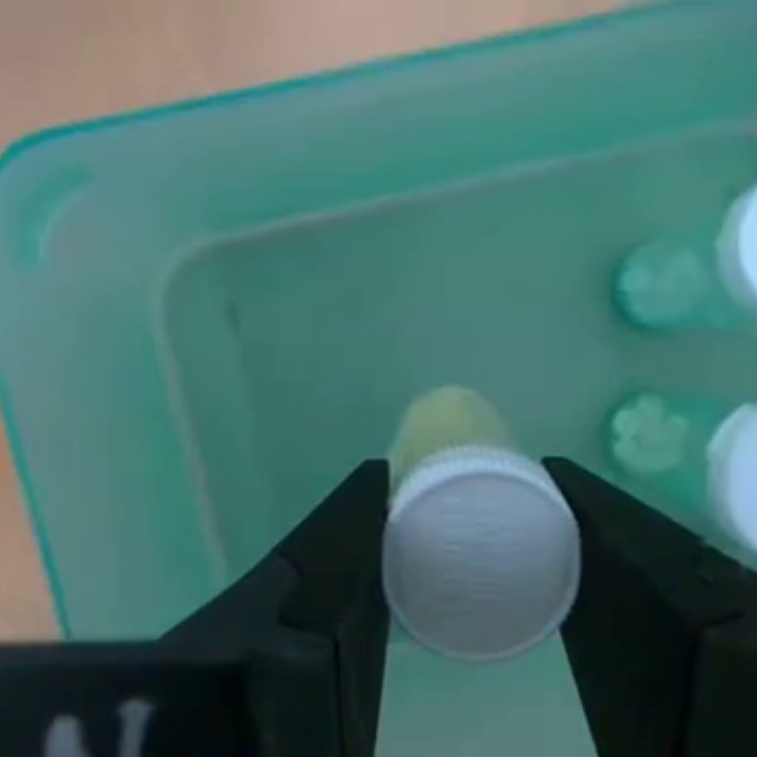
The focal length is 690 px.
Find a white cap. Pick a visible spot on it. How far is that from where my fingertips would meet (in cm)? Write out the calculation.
Where the fingertips would meet: at (472, 497), depth ≈ 10.9 cm
White cap: at (474, 558), depth ≈ 8.1 cm
Ahead = object depth − fingertip depth = 8.1 − 10.9 = -2.8 cm
Right of the fingertips ≈ -0.3 cm
Down from the fingertips ≈ 0.3 cm
Straight-line distance = √(ahead² + right² + down²) = √((-2.8)² + (-0.3)² + 0.3²) = 2.8 cm
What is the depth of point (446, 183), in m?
0.163
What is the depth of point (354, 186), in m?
0.161
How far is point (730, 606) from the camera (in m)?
0.062
